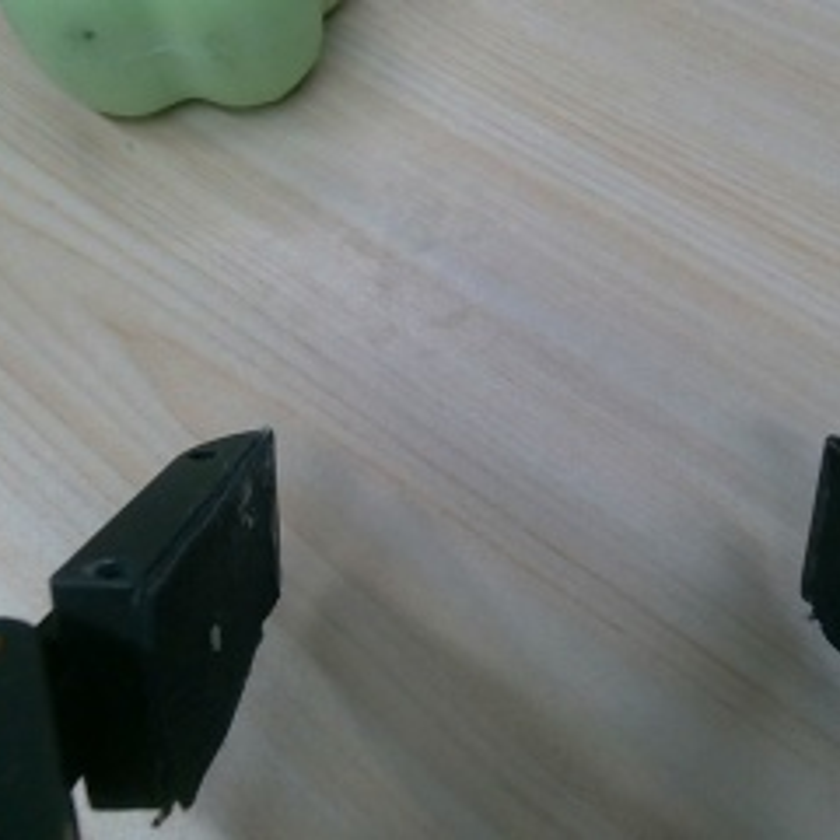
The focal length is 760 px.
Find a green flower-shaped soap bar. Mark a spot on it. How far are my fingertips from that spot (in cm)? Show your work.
Where the fingertips would meet: pixel (527, 463), depth ~ 11.2 cm
Green flower-shaped soap bar: pixel (138, 54), depth ~ 12.7 cm
Forward = object depth - fingertip depth = 12.7 - 11.2 = 1.5 cm
Right of the fingertips ~ -6.4 cm
Down from the fingertips ~ -6.8 cm
Distance = sqrt(forward**2 + right**2 + down**2) = sqrt(1.5**2 + (-6.4)**2 + (-6.8)**2) = 9.5 cm
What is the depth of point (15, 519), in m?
0.12
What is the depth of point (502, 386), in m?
0.12
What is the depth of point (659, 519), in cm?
11.5
